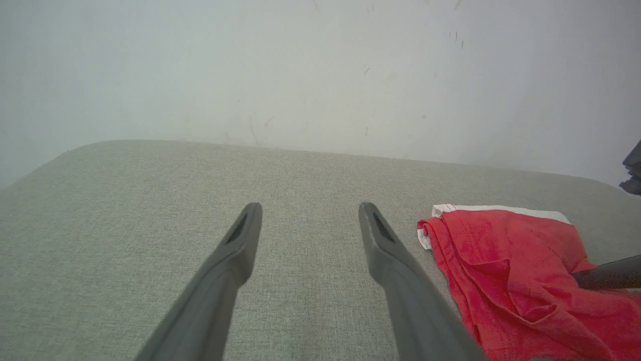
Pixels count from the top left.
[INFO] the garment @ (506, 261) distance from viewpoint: 7.4 in
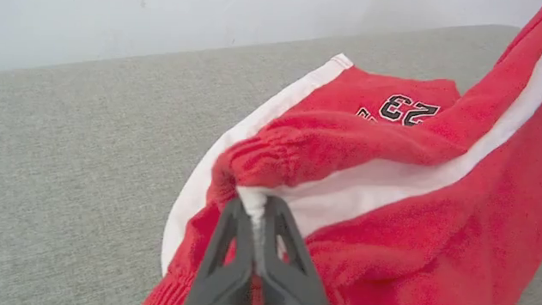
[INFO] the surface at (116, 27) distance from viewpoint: 20.7 in
